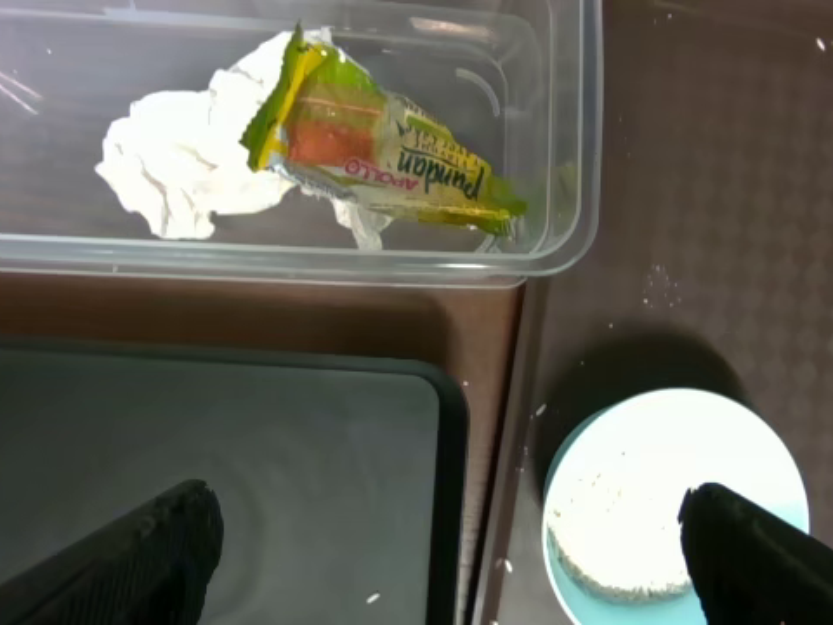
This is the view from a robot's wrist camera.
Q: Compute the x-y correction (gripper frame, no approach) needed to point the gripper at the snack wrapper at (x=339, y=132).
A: 4.4 cm to the left and 3.8 cm up
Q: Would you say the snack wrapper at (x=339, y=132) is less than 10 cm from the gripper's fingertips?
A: no
